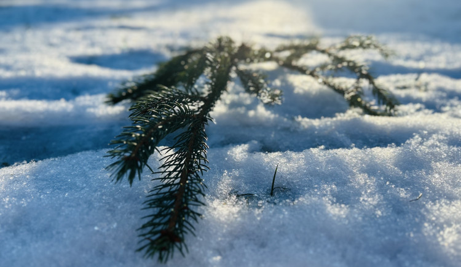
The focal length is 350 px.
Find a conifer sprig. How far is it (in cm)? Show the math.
Location: (190, 120)
Edges: (114, 179), (372, 39)
Apparent size = √((372 − 114)² + (179 − 39)²) = 294 px
True size ≈ 30.0 cm
Distance from the camera = focal length × true size ÷ apparent size = 350 × 30.0 ÷ 294 = 35.7 cm
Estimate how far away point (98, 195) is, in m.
0.33
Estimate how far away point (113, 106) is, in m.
0.51
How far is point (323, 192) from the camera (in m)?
0.34
